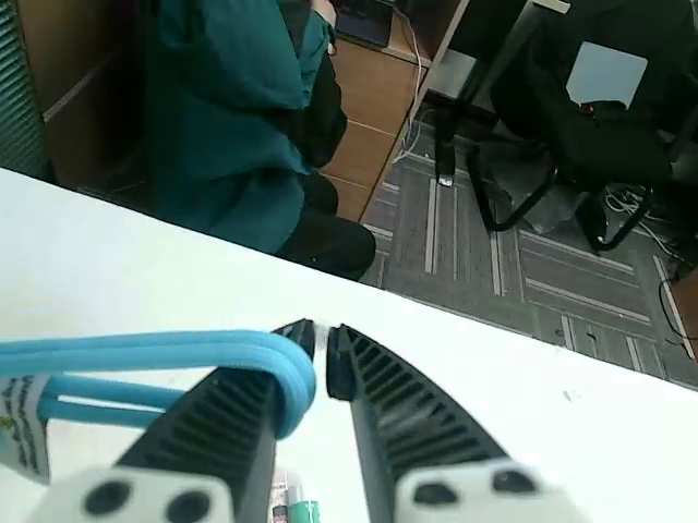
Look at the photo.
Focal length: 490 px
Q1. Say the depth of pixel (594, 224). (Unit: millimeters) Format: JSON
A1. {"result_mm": 1967}

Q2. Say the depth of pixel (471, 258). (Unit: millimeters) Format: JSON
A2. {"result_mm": 1714}

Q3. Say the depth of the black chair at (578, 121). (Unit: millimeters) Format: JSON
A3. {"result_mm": 1641}

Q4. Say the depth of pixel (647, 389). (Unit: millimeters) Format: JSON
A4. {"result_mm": 526}

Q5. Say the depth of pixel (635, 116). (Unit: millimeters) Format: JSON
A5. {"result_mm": 1792}

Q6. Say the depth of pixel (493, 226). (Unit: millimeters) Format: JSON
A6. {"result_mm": 1832}

